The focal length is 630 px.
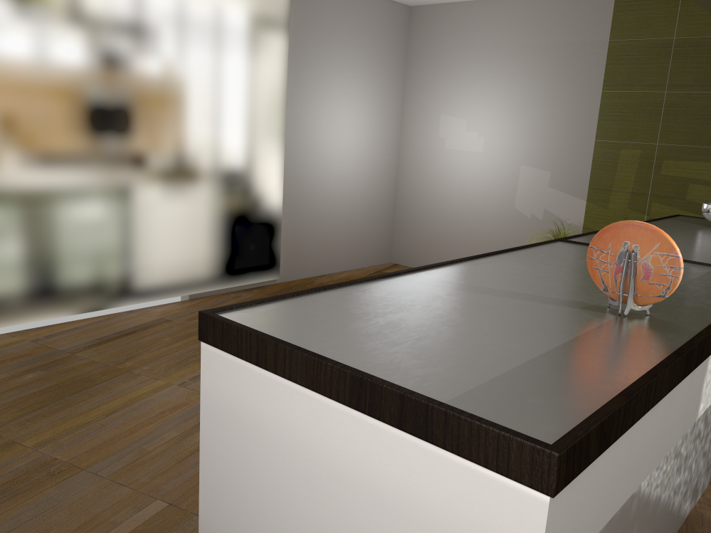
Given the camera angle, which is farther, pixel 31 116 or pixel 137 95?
pixel 137 95

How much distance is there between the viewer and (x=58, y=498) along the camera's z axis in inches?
95.9

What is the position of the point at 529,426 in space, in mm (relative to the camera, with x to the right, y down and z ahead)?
(207, 191, 751)

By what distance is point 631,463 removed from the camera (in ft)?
3.07

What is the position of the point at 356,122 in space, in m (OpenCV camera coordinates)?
(0.01, -1.45, 6.32)

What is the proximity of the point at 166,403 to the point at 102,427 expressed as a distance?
0.37m

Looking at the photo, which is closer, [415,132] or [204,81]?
[204,81]

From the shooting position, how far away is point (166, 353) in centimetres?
400

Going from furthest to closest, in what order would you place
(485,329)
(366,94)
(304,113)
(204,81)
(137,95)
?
1. (366,94)
2. (304,113)
3. (204,81)
4. (137,95)
5. (485,329)

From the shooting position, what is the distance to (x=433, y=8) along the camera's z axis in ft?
21.1

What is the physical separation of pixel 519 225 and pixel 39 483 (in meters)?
4.72

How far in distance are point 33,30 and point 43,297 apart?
5.64 feet

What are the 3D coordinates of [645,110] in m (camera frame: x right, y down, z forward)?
(2.40, -1.29, 5.20)

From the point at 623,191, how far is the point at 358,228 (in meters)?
2.60

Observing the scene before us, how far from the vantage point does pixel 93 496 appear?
2.46 meters

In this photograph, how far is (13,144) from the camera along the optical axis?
3.97 metres

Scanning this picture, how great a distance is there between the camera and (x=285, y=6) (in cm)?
536

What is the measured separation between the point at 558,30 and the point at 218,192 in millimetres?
3313

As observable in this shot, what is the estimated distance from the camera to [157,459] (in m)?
2.76

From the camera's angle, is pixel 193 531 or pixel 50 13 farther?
pixel 50 13

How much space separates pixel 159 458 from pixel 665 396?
2.31m

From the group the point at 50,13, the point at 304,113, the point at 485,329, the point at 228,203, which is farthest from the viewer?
the point at 304,113

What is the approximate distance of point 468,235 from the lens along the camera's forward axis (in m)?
6.47
